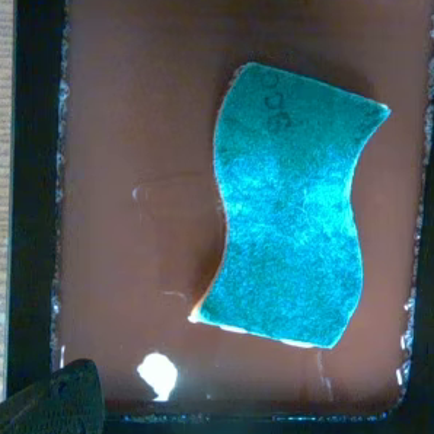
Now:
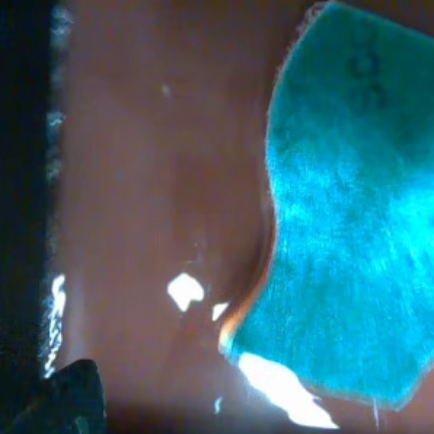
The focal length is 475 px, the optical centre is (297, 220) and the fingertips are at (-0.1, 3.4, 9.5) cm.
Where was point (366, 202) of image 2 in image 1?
[287, 196]
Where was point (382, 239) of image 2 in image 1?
[303, 221]
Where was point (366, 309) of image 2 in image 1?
[298, 276]
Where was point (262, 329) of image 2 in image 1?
[223, 300]
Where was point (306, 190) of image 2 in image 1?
[245, 192]
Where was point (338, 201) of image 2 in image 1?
[268, 197]
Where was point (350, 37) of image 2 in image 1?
[262, 83]
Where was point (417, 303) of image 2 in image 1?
[335, 270]
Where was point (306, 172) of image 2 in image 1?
[243, 179]
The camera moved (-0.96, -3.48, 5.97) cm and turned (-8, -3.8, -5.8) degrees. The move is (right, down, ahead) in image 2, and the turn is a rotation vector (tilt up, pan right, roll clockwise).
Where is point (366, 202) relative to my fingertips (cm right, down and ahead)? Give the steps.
Match in image 1: (287, 196)
Lens distortion: small
Without the rotation = (287, 196) rotated by (8, 3.8, 5.8) degrees = (325, 129)
Disparity in y = 129 - 202 = -73 px
Pixels from centre = 129 - 220 = -91 px
Depth = (focal length * move down - pixels from centre * move ahead) / disparity = (475 * (-3.48) - (-91) * 5.97) / (-73) = (-1653 - (-543.27)) / (-73) = -1109.73 / (-73) = 15.2 cm
Right of the camera = (x - centre x) * depth / focal length = (366 - 297) * 15.2 / 475 = 2.2 cm
Down from the camera = (y - centre y) * depth / focal length = (202 - 220) * 15.2 / 475 = -0.6 cm
Offset = (right, down, depth) - fingertips = (2.2, -0.6, 15.2) - (-0.1, 3.4, 9.5) = (2.3, -4.0, 5.7) cm
Is that point where the fingertips would close? no
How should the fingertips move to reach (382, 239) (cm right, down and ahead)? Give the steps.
Match in image 1: (303, 221)
Lens distortion: small
Without the rotation = (303, 221) rotated by (8, 3.8, 5.8) degrees = (338, 156)
Disparity in y = 156 - 239 = -83 px
Pixels from centre = 156 - 220 = -64 px
Depth = (focal length * move down - pixels from centre * move ahead) / disparity = (475 * (-3.48) - (-64) * 5.97) / (-83) = (-1653 - (-382.08)) / (-83) = -1270.92 / (-83) = 15.3 cm
Right of the camera = (x - centre x) * depth / focal length = (382 - 297) * 15.3 / 475 = 2.7 cm
Down from the camera = (y - centre y) * depth / focal length = (239 - 220) * 15.3 / 475 = 0.6 cm
Offset = (right, down, depth) - fingertips = (2.7, 0.6, 15.3) - (-0.1, 3.4, 9.5) = (2.8, -2.8, 5.8) cm
Is that point where the fingertips would close? no
